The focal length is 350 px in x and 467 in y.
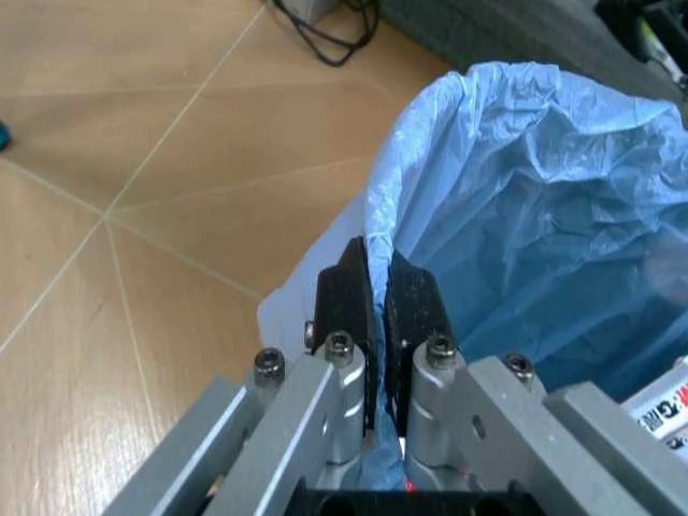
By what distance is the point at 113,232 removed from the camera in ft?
1.074

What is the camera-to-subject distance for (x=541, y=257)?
0.209 meters

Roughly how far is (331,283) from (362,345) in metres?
0.023

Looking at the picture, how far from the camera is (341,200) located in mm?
448

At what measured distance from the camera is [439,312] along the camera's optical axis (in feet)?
0.319

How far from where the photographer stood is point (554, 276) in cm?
21.2

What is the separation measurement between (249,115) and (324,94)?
5.14 inches

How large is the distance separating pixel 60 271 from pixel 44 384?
0.076 metres

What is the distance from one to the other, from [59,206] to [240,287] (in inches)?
6.84

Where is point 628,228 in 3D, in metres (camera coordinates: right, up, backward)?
(0.156, 0.013, -0.186)

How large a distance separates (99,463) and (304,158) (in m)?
0.324

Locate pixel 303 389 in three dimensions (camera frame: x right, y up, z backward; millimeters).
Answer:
(-8, -21, -76)

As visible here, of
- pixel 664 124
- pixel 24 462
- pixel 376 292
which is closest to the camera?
pixel 376 292

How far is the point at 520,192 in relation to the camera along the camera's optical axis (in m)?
0.186

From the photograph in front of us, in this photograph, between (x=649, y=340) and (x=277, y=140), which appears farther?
(x=277, y=140)

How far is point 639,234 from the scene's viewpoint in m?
0.185

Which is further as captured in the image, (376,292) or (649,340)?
(649,340)

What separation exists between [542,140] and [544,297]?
0.290 ft

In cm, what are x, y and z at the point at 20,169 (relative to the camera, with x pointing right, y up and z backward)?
(-30.1, 6.4, -32.4)

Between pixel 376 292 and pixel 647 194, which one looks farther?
pixel 647 194

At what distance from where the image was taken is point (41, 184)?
1.064 ft

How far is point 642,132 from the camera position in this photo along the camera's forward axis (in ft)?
0.530

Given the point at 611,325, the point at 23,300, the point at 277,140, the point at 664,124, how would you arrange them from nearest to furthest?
the point at 664,124 → the point at 611,325 → the point at 23,300 → the point at 277,140
